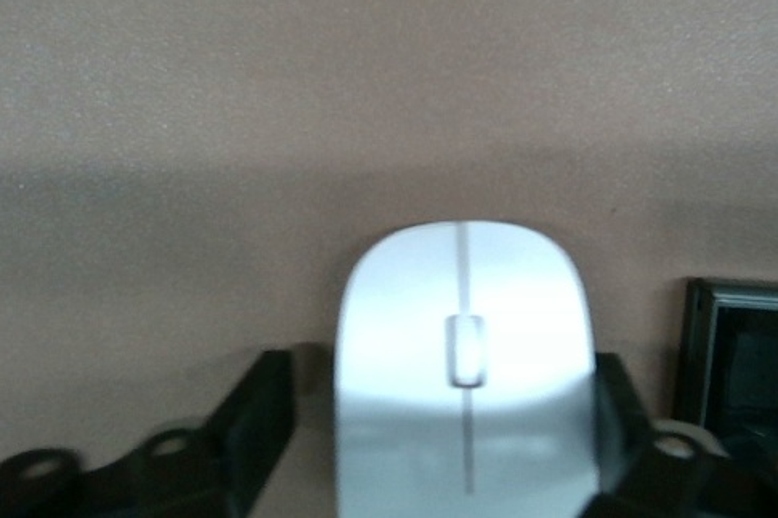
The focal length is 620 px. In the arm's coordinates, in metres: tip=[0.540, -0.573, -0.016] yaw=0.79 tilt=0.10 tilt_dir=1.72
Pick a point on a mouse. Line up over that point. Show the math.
Mouse: pixel (465, 361)
Going straight down, the gripper lands at: (440, 402)
Offset right in the picture ≈ 0.006 m
Offset up in the picture ≈ 0.023 m
Picture right, in the arm's axes = (cos(yaw), sin(yaw)) = (cos(0.79), sin(0.79)) = (0.704, 0.710)
Picture up, in the arm's axes = (-sin(yaw), cos(yaw)) = (-0.710, 0.704)
Move = offset right × picture right + offset up × picture up = 0.006 × (0.704, 0.710) + 0.023 × (-0.710, 0.704) = (-0.012, 0.020) m
New position = tip + move = (0.540, -0.573) + (-0.012, 0.020) = (0.528, -0.553) m
Length of the move = √((-0.012)² + 0.020²) = 0.023 m
Already lined up (within 0.02 m)? 0.023 ≥ 0.02, so no
